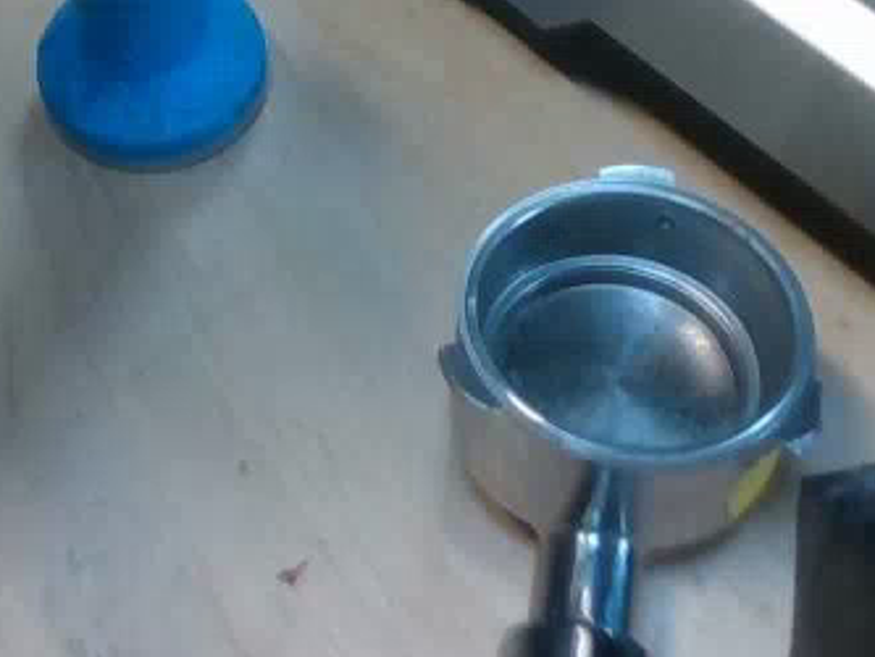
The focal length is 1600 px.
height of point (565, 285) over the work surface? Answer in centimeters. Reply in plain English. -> Relative to the work surface, the height of point (565, 285) is 2.1 cm.
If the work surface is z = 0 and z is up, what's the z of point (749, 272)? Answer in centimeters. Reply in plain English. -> Relative to the work surface, the height of point (749, 272) is 3.8 cm.
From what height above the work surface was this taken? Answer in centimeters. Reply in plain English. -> The lens's height over the work surface is 27.5 cm.
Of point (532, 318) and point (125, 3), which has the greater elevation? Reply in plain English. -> The one that's higher is point (125, 3).
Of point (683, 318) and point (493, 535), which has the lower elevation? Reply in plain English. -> Of point (683, 318) and point (493, 535), point (493, 535) is lower.
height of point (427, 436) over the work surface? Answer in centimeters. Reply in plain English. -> Relative to the work surface, the height of point (427, 436) is 0.0 cm.
